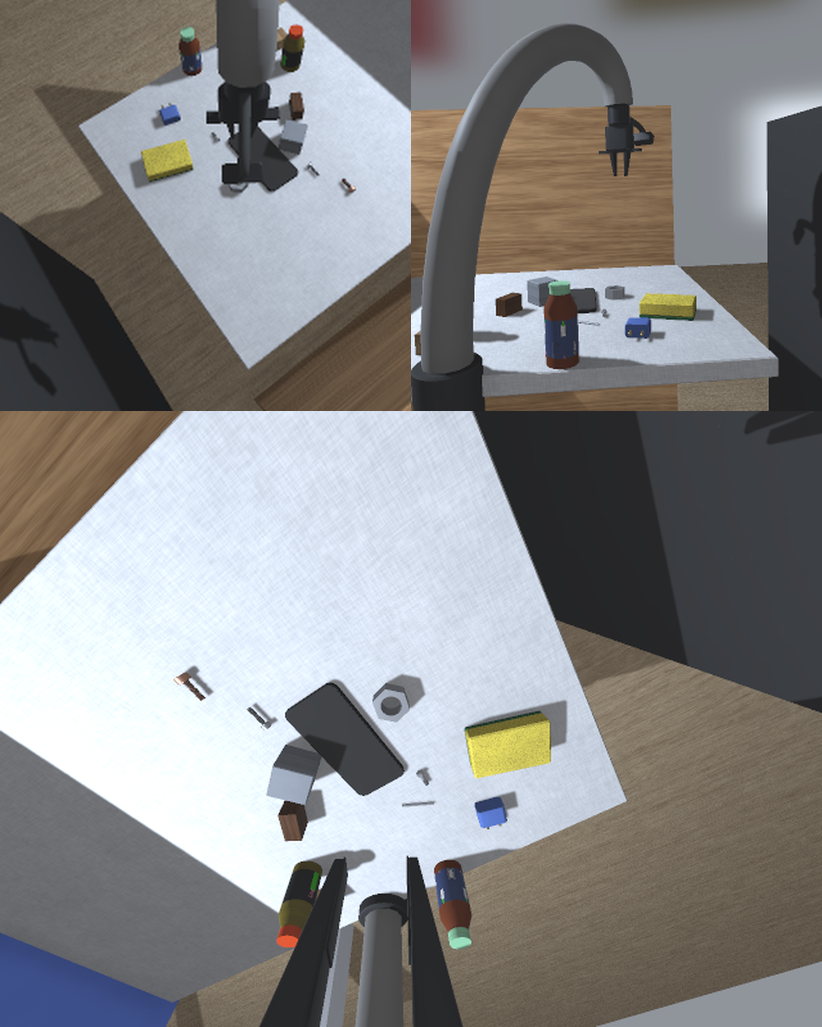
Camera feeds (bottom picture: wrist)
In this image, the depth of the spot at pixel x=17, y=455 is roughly 28.6 centimetres.
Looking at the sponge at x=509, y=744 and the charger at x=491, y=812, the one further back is the charger.
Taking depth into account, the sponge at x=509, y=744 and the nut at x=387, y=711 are 15.3 centimetres apart.
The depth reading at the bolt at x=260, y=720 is 36.3 centimetres.
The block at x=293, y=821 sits 40.5 centimetres from the camera.
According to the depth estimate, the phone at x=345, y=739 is 38.0 centimetres from the camera.
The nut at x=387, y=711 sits 36.2 centimetres from the camera.
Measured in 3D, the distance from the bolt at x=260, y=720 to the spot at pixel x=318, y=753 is 8.1 centimetres.
